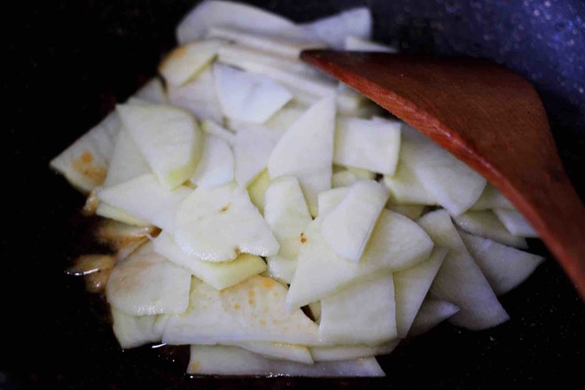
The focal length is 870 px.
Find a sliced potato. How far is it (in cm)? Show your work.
Location: (272, 366)
Opposite edges: (189, 361), (382, 371)
Apparent span = √((382 − 189)² + (371 − 361)²) = 193 px
Real span ≈ 6.3 cm
Depth = focal length × real span ÷ apparent span = 870 × 6.3 ÷ 193 = 28.4 cm
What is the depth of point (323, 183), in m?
0.305
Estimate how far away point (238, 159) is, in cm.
31.0
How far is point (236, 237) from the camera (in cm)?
28.5
